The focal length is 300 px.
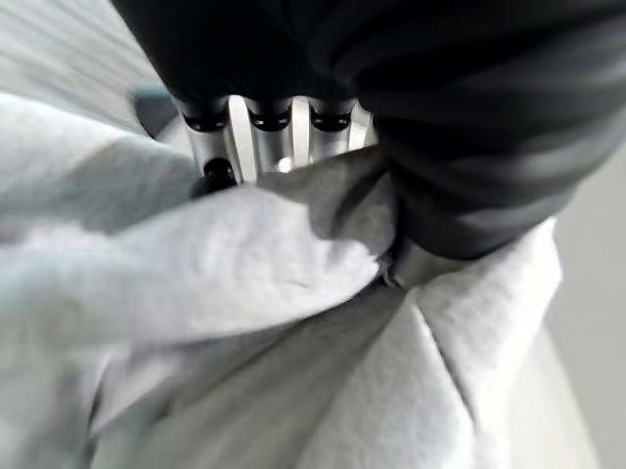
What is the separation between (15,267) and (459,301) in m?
0.14

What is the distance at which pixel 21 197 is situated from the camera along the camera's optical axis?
10.3 centimetres

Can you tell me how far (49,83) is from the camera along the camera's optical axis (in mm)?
663

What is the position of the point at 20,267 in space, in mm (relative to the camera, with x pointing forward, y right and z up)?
(97, -95, -5)

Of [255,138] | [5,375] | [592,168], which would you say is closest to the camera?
[592,168]

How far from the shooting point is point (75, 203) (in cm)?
11.1

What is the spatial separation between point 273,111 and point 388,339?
0.09 m

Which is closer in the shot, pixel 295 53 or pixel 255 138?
pixel 295 53

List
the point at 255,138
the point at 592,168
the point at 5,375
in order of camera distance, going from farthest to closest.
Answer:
the point at 255,138 → the point at 5,375 → the point at 592,168

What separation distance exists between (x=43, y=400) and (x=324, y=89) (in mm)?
127

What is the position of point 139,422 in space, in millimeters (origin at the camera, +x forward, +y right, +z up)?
(96, -56, -53)

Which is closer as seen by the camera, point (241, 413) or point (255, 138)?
point (241, 413)

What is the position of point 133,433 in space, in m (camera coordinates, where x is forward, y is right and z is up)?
(0.096, -0.058, -0.057)

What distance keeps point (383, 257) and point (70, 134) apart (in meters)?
0.10

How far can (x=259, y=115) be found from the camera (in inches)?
4.66

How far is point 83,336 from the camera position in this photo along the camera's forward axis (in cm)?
9.1

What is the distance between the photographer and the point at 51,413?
0.303 ft

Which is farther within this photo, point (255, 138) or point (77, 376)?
point (255, 138)

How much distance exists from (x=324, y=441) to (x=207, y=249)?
63 millimetres

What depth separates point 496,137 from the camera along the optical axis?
0.06m

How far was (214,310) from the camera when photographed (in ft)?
0.29

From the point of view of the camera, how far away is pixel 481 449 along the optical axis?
3.09 inches
